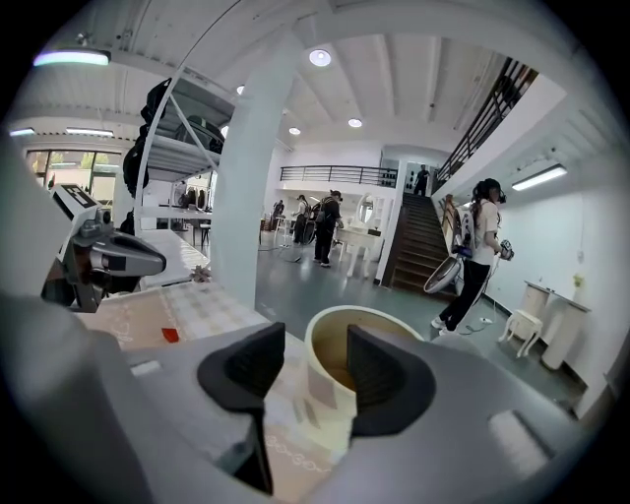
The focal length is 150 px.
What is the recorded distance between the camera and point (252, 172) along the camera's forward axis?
0.786 meters

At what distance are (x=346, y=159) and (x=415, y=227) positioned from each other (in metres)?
4.037

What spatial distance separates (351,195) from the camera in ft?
18.098

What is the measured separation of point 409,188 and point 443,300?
4.836 meters

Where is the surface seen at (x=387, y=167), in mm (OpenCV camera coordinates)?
(2781, -3351, 5120)

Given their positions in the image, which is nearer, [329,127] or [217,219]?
[217,219]

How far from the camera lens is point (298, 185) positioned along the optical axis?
250.47 inches

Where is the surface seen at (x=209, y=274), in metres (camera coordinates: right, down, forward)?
(-0.434, 0.090, 0.512)

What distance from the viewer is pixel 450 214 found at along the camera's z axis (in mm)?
2911

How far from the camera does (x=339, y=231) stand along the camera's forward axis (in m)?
2.801

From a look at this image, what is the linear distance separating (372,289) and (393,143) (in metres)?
5.745

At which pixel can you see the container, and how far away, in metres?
[331, 379], 0.114 metres

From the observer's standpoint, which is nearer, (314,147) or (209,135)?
(209,135)

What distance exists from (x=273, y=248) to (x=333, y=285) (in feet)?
6.788

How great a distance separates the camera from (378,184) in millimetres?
5323

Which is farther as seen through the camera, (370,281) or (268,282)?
(370,281)

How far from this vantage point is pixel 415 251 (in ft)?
9.233

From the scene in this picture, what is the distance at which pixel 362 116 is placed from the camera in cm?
446.5
